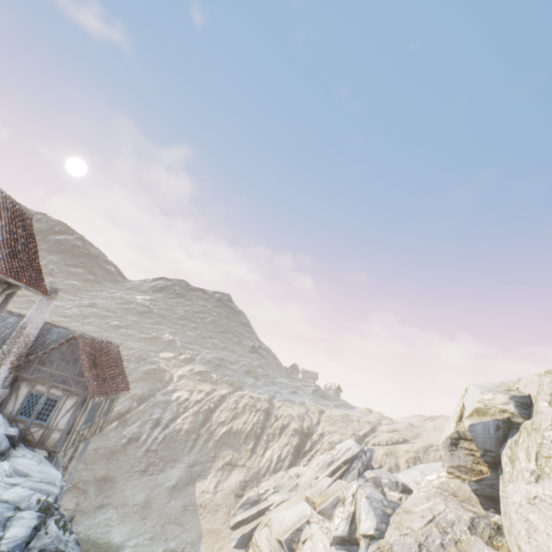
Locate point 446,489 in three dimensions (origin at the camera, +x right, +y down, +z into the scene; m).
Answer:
(14.58, 18.27, 23.62)

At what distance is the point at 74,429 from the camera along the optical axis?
50.7 ft

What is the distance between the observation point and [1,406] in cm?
1488

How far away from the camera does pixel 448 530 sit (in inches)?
779

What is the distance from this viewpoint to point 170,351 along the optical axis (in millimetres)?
70000

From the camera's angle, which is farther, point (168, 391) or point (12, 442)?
point (168, 391)

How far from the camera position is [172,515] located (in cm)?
2844

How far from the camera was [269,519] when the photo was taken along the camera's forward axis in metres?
28.0

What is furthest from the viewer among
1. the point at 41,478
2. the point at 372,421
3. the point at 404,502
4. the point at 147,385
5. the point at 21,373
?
the point at 372,421

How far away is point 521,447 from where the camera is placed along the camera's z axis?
19141 mm

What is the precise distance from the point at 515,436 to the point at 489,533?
6.60 m

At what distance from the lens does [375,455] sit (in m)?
41.1

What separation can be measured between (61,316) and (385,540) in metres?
73.7

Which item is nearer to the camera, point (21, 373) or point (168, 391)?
point (21, 373)

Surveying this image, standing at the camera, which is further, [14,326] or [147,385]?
[147,385]

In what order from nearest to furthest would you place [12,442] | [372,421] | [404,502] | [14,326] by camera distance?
1. [12,442]
2. [14,326]
3. [404,502]
4. [372,421]

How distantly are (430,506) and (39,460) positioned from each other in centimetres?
2716

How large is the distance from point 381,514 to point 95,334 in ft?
206

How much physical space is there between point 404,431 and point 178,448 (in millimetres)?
41862

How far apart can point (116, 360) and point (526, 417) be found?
3111cm

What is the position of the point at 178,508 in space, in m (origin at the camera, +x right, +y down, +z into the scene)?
(-10.37, 24.84, 29.50)

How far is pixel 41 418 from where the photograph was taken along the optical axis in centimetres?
1509

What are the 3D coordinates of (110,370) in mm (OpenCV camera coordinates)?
(-11754, 6721, 19641)
